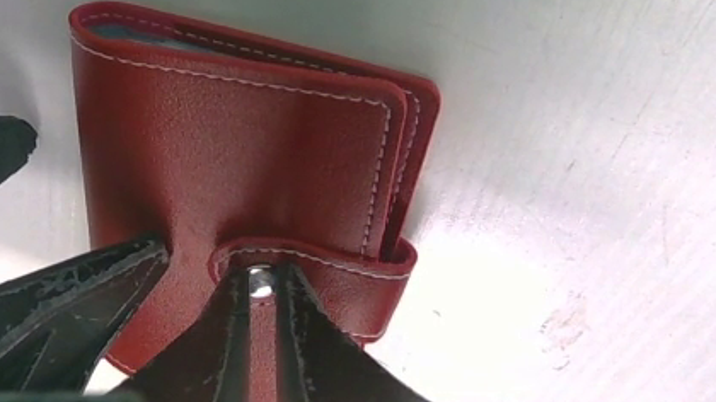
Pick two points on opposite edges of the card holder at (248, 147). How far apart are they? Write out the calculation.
Real span ≈ 8.0 cm
Edges: (85, 189), (422, 154)
Span in the image = √((422 − 85)² + (189 − 154)²) = 339 px
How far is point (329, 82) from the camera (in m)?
0.125
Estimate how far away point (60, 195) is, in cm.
18.5
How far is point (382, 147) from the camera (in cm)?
13.2
